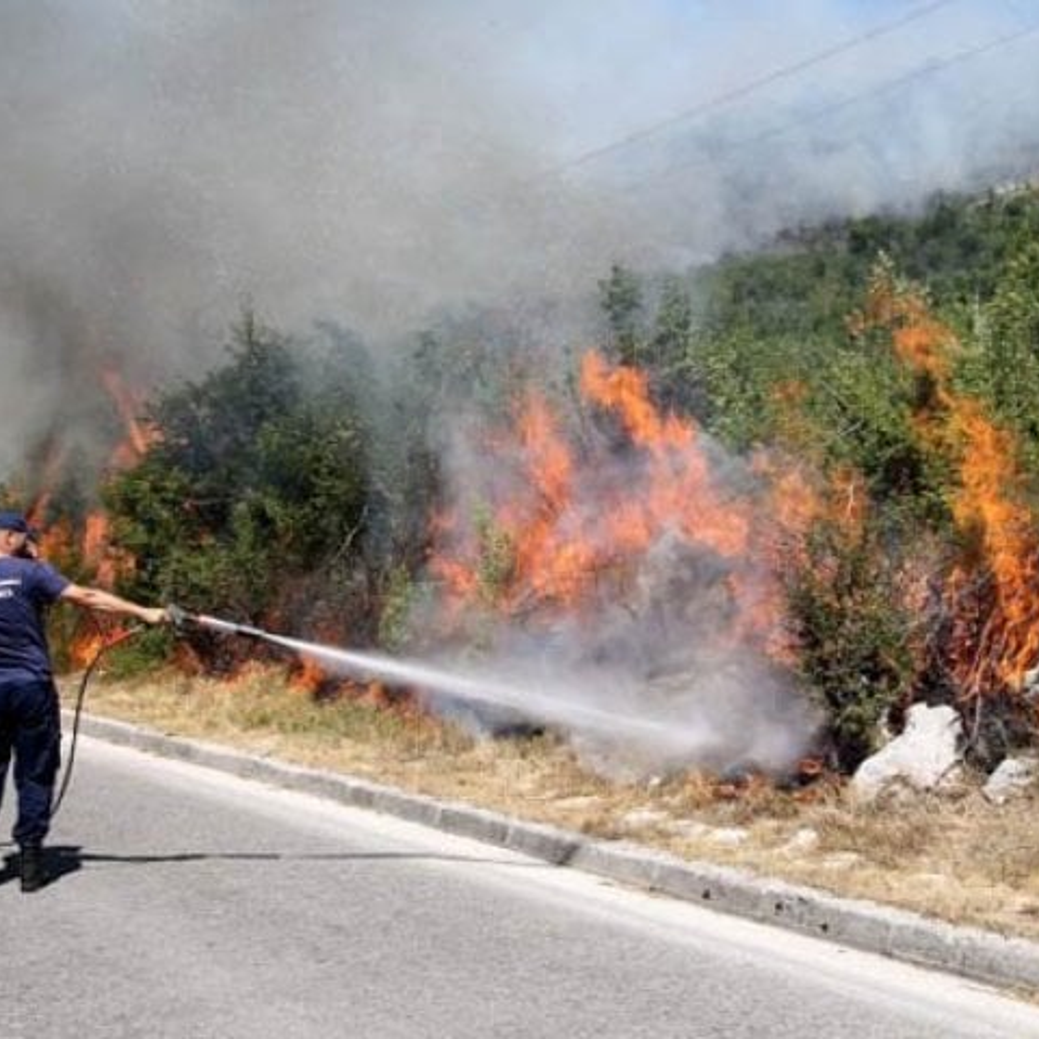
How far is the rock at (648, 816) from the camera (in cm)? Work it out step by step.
Opposite edges: (622, 817), (668, 817)
True span: about 21.0 cm
Span in pixels = 668 - 622 = 46 px
Focal length: about 1390 px
Depth = focal length * true span / span in pixels = 1390 * 21.0 / 46 = 634.6 cm
